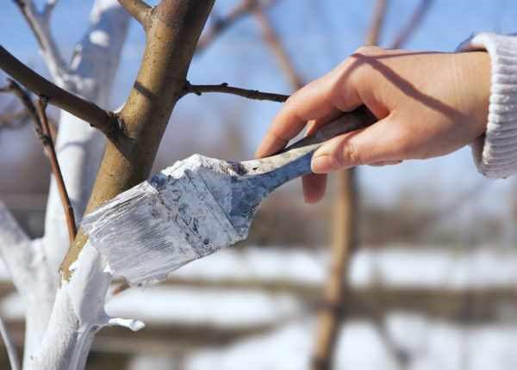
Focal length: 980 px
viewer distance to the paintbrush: 64.3 cm
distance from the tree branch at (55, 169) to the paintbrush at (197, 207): 14.6 cm
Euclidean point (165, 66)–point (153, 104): 2.7 cm
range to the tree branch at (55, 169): 73.3 cm
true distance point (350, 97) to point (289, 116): 5.5 cm
